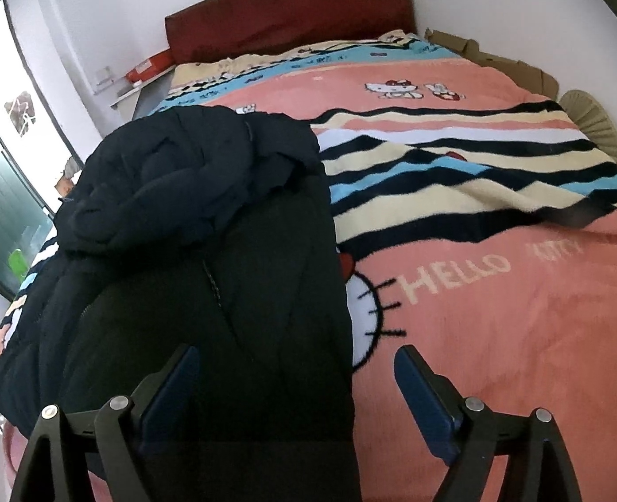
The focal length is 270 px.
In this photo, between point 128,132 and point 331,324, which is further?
point 128,132

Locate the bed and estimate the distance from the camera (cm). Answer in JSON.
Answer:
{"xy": [512, 302], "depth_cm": 16.4}

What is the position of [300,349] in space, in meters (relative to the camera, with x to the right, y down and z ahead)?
(-0.004, 0.056, 0.148)

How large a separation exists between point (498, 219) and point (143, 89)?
1.76 m

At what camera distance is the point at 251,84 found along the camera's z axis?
0.95 metres

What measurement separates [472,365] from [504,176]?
235 mm

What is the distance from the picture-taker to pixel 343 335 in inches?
6.39

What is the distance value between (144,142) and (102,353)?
0.794ft

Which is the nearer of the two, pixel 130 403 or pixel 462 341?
pixel 130 403

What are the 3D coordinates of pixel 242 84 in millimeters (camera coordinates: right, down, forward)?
(-275, -724, 998)

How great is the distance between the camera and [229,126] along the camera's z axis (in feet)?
0.91

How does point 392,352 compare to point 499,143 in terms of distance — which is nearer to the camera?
point 392,352

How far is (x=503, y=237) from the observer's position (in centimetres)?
22.6

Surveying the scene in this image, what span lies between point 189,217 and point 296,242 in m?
0.11

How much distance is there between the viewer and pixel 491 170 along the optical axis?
0.27 meters

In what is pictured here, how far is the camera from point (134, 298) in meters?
0.19

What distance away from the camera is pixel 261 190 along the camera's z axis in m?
0.30

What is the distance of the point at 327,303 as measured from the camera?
17.2 centimetres
